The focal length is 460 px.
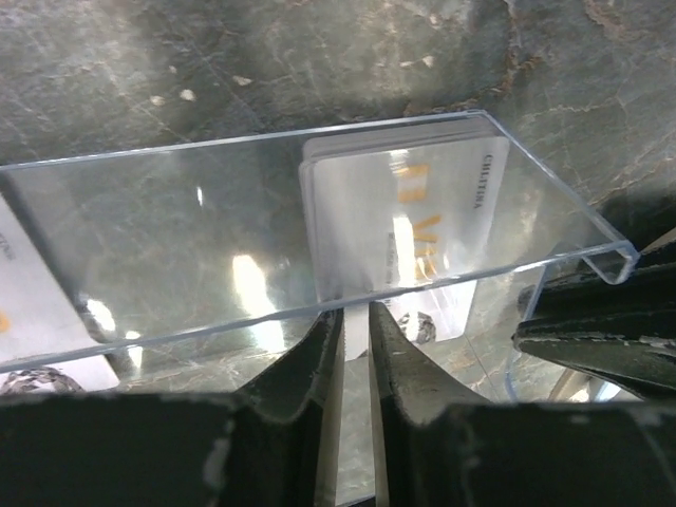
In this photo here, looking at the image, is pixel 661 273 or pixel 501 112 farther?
pixel 501 112

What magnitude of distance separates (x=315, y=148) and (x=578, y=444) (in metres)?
0.103

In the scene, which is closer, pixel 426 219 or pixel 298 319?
pixel 426 219

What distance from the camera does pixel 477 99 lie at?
0.420 feet

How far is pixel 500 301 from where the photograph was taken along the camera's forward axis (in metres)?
0.192

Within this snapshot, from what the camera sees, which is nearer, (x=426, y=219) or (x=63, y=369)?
(x=426, y=219)

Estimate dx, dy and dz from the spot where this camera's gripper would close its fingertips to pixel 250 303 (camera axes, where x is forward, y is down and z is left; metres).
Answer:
(0.012, -0.002, 0.036)

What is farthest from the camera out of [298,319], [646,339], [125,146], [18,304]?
[298,319]

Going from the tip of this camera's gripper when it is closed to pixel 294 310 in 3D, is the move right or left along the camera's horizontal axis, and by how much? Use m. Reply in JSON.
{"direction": "left", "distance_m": 0.021}

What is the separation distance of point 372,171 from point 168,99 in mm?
53

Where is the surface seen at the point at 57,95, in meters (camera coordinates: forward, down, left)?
(0.106, -0.036, 0.063)

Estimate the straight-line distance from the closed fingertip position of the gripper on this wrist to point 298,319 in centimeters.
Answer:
3.1

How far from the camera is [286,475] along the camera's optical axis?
0.046 metres

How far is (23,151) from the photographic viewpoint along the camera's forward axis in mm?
113

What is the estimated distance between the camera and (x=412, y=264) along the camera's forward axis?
0.142 meters

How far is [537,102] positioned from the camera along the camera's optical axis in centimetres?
13.3

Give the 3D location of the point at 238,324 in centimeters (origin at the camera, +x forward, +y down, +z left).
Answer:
(16.4, 2.5, 3.5)

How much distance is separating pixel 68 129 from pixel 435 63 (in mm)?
92

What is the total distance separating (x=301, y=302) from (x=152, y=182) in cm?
6.5

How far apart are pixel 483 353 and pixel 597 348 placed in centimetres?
11.2

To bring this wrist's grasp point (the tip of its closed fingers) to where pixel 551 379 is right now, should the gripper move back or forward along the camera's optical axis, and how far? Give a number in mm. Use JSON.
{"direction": "forward", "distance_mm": 106}

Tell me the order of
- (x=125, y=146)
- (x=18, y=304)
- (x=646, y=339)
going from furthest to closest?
(x=18, y=304) → (x=125, y=146) → (x=646, y=339)

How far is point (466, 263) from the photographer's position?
14.5 centimetres

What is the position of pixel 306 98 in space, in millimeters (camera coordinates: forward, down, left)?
(118, -40, 8)

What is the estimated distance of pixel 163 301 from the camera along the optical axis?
152 millimetres

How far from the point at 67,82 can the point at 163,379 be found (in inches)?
4.53

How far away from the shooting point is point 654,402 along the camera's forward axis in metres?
0.033
